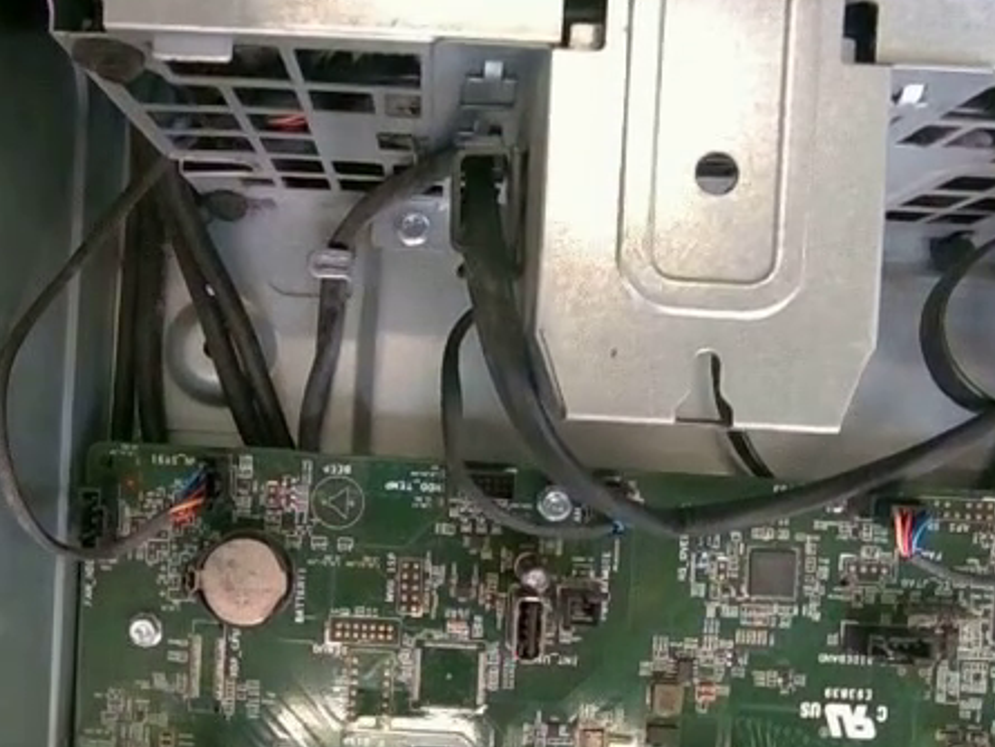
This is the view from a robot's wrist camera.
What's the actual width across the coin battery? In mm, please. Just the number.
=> 21
